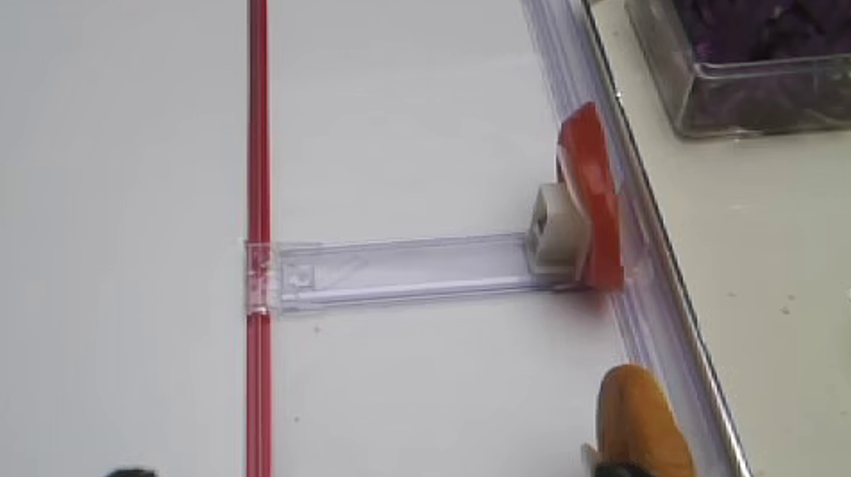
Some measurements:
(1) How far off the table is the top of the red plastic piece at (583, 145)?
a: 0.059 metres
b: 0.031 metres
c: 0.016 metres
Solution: a
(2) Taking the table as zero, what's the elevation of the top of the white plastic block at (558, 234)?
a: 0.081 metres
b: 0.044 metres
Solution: b
